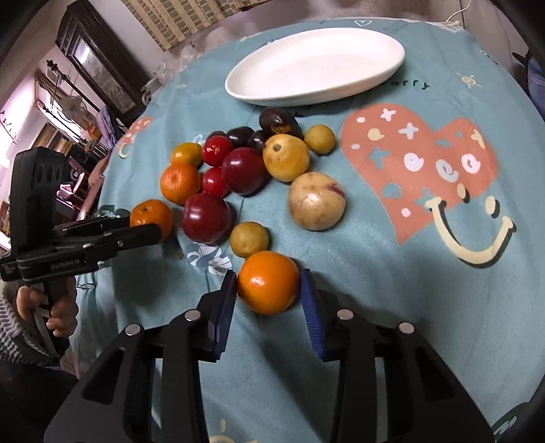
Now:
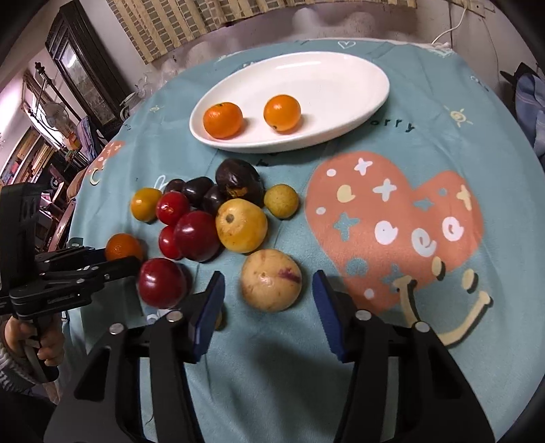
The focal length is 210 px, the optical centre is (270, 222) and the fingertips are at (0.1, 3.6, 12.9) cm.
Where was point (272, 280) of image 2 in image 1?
[320, 192]
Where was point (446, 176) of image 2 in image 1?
[460, 122]
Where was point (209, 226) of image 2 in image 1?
[256, 158]
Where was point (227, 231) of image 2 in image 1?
[275, 157]
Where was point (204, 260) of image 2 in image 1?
[249, 192]
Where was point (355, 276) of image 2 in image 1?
[391, 198]
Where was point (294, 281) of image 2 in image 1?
[340, 195]
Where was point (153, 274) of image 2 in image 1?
[198, 206]
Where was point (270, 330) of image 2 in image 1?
[318, 248]
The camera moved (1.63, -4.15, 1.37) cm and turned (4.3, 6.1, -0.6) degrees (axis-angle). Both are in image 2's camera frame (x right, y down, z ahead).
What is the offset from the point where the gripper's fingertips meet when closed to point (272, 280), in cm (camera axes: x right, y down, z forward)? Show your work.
Match in image 1: (320, 192)
Lens distortion: small
Corrected for the turn = (320, 192) rotated by (-4.3, -6.1, 0.6) degrees = (297, 209)
Shift in y = 209 - 280 = -71 px
Pixels from centre = 209 - 222 = -13 px
Depth = (focal length · move down - pixels from centre · move ahead) / shift = (210 · (-4.15) - (-13) · 1.37) / (-71) = (-871.5 - (-17.81)) / (-71) = -853.69 / (-71) = 12.0 cm
Right of the camera = (x - centre x) · depth / focal length = (272 - 270) · 12.0 / 210 = 0.1 cm
Down from the camera = (y - centre y) · depth / focal length = (280 - 222) · 12.0 / 210 = 3.3 cm
Offset = (right, down, depth) - fingertips = (0.1, 3.3, 12.0) - (0.1, 3.6, 12.9) = (0.0, -0.3, -0.9) cm
Would the fingertips close on that exact spot? yes
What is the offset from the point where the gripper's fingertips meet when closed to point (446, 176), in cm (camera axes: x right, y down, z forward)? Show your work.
Match in image 1: (460, 122)
Lens distortion: too large to triangulate
Depth by eye ≈ 12.2 cm
Right of the camera ≈ 14.3 cm
Down from the camera ≈ -3.8 cm
Offset = (right, down, depth) - fingertips = (14.3, -3.8, 12.2) - (0.1, 3.6, 12.9) = (14.2, -7.4, -0.7) cm
Would the fingertips close on that exact spot? no
